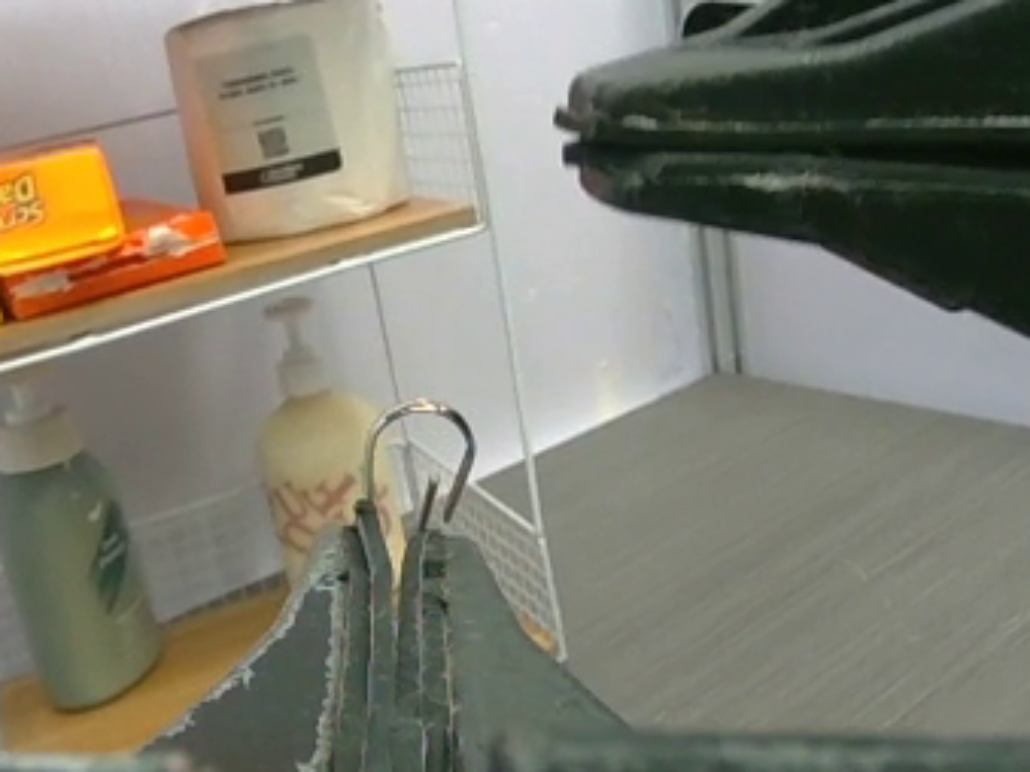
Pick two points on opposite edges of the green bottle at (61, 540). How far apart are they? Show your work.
True span ~ 6.9 cm
Edge pixels: (1, 559), (126, 521)
Span in pixels = sqrt((126 - 1)**2 + (559 - 521)**2) = 131 px
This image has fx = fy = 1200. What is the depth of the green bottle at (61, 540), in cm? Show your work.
Distance from the camera = focal length * true span / span in pixels = 1200 * 6.9 / 131 = 63.2 cm
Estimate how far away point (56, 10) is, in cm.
69.8
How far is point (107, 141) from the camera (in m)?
0.720
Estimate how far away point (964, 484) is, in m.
0.764
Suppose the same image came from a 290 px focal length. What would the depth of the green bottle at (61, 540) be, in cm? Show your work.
Distance from the camera = focal length * true span / span in pixels = 290 * 6.9 / 131 = 15.3 cm
